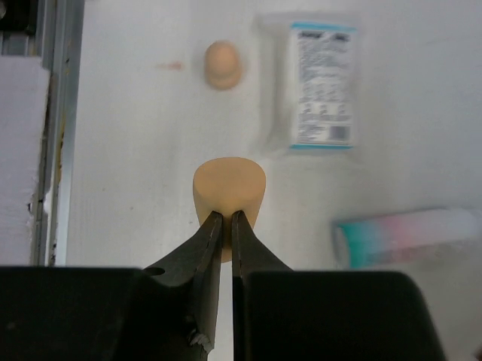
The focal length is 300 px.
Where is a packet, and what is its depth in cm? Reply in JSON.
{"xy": [323, 83], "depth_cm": 27.2}
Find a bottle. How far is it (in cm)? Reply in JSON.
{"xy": [410, 234], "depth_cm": 26.7}
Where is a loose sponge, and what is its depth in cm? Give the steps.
Position in the image: (224, 63)
Opposite edges: (223, 40), (223, 89)
Span in pixels = 89 - 40 = 49 px
Actual span ~ 4.9 cm
Depth = focal length * actual span / span in pixels = 300 * 4.9 / 49 = 30.0 cm
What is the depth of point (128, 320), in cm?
3.4
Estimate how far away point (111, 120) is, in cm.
32.3
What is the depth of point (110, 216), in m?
0.32
